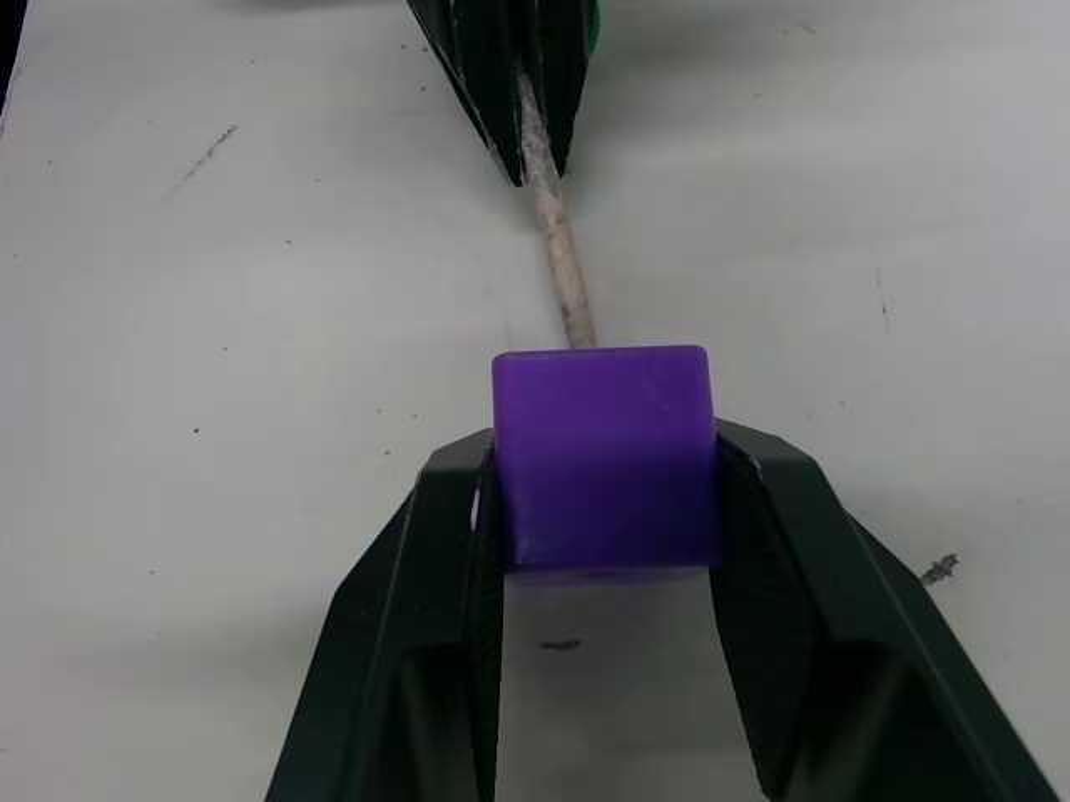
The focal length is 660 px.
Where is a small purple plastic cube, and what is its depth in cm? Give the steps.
Location: (604, 455)
Endpoints: (601, 348), (610, 570)
Size in the image = √((610 − 601)² + (570 − 348)²) = 222 px
True size ≈ 2.7 cm
Distance = focal length × true size / size in the image = 660 × 2.7 / 222 = 8.0 cm
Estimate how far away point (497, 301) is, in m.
0.117
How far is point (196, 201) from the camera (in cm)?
12.5
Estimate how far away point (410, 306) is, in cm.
11.7
